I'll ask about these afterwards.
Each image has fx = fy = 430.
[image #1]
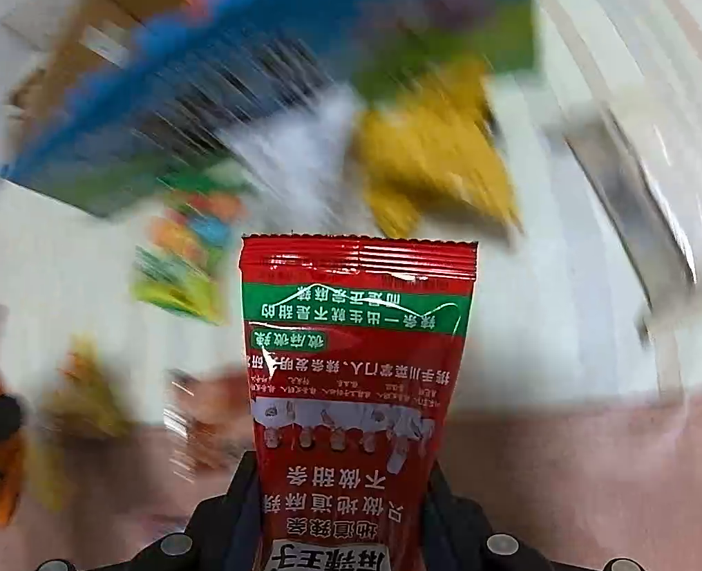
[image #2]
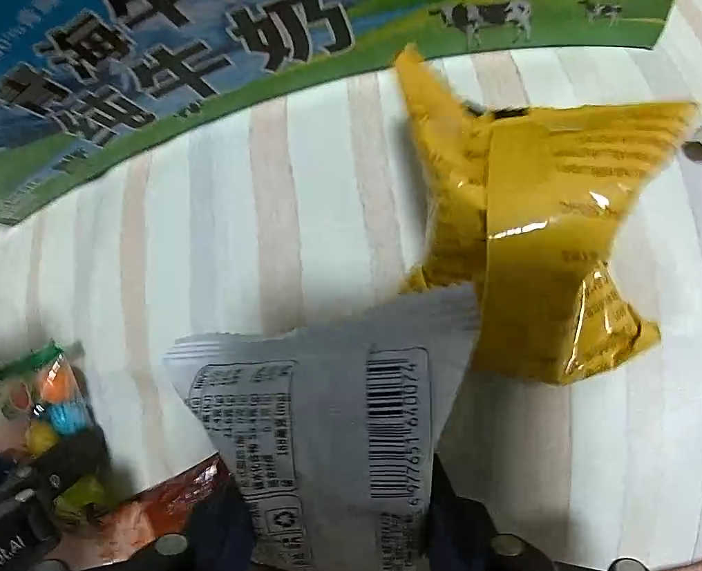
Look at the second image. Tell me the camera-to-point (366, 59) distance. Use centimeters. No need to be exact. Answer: Along the camera's viewing axis, point (366, 59) is 15 cm out.
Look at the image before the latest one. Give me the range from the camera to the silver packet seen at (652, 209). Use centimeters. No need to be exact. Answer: The silver packet seen at (652, 209) appears at a camera distance of 17 cm.
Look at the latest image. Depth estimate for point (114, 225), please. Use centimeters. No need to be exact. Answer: Point (114, 225) has a depth from the camera of 18 cm.
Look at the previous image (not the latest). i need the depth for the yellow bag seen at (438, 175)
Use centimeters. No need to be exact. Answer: The distance between the lens and the yellow bag seen at (438, 175) is 19 cm.
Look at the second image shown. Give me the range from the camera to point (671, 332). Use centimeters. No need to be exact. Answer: From where the picture was taken, point (671, 332) is about 11 cm away.
